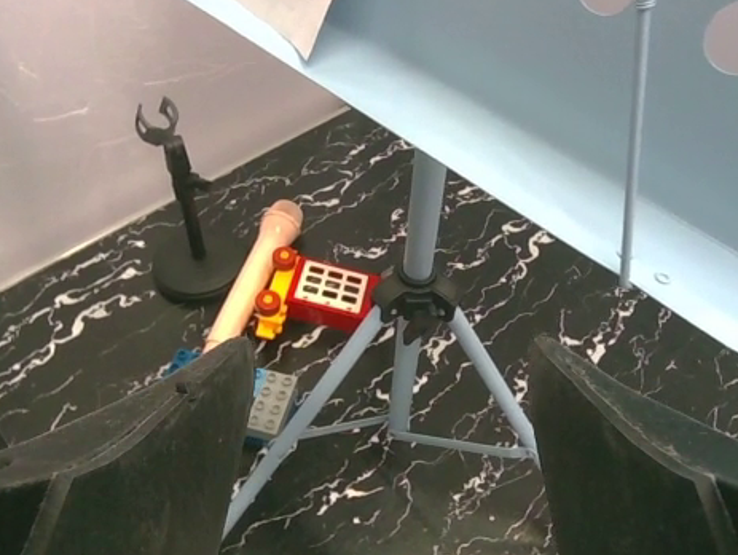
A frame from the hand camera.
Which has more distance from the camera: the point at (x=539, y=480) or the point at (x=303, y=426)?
point at (x=539, y=480)
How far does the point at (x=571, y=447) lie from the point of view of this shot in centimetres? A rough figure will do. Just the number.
11
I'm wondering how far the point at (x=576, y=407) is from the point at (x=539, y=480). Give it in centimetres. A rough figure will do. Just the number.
54
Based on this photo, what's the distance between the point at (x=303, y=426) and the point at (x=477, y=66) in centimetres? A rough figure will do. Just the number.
32
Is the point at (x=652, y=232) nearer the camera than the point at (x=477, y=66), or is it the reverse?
point at (x=652, y=232)
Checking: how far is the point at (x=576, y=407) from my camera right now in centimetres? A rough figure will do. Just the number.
11
